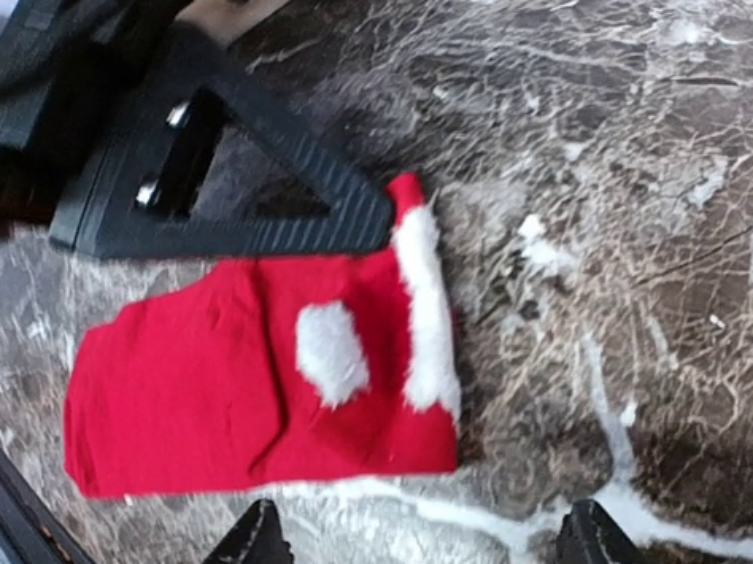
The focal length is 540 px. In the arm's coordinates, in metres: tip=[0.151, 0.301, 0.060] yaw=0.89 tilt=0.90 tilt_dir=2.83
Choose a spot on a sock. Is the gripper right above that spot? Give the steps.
Sock: pixel (247, 393)
Going straight down, the gripper lands at: (517, 486)
Error right in the picture ≈ -0.083 m
Error up in the picture ≈ 0.024 m
Picture right, in the arm's axes = (cos(yaw), sin(yaw)) = (cos(0.89), sin(0.89)) = (0.629, 0.777)
Picture up, in the arm's axes = (-sin(yaw), cos(yaw)) = (-0.777, 0.629)
Move = error right × picture right + error up × picture up = -0.083 × (0.629, 0.777) + 0.024 × (-0.777, 0.629) = (-0.071, -0.049) m
New position = tip + move = (0.151, 0.301) + (-0.071, -0.049) = (0.080, 0.252) m
Distance to move = √((-0.071)² + (-0.049)²) = 0.086 m
Lined up (within 0.02 m)? 0.086 ≥ 0.02, so no
